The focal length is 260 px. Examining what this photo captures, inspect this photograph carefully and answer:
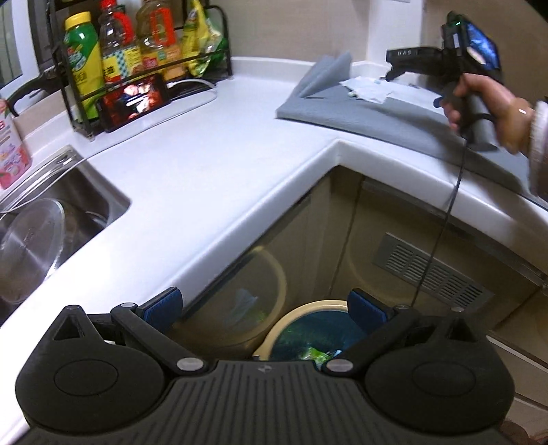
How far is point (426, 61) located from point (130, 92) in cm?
52.0

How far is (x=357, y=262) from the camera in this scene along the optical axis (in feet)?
1.527

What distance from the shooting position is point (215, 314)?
0.268 metres

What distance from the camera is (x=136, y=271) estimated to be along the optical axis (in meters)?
0.183

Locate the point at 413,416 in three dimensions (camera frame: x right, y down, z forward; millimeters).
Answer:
(31, 40, 37)

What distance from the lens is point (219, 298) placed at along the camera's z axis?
0.262m

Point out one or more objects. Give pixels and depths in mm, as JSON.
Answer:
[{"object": "cream-rimmed bin", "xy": [299, 313], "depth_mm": 497}, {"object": "sink", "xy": [98, 191], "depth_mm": 283}, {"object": "phone", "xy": [133, 100], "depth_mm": 422}]

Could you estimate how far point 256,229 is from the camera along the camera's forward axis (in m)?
0.241

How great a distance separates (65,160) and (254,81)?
0.471 meters

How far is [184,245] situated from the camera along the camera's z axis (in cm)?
20.1

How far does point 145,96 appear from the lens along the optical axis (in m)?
0.437

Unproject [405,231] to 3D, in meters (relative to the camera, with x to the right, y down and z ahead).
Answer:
(0.211, 0.004, 0.352)

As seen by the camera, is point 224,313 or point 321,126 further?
point 321,126

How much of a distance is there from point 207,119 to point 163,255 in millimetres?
285

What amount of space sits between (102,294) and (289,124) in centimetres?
32.0

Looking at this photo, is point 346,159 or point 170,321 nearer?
point 170,321

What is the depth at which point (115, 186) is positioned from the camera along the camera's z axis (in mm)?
274

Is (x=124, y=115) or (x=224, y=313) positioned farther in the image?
(x=124, y=115)
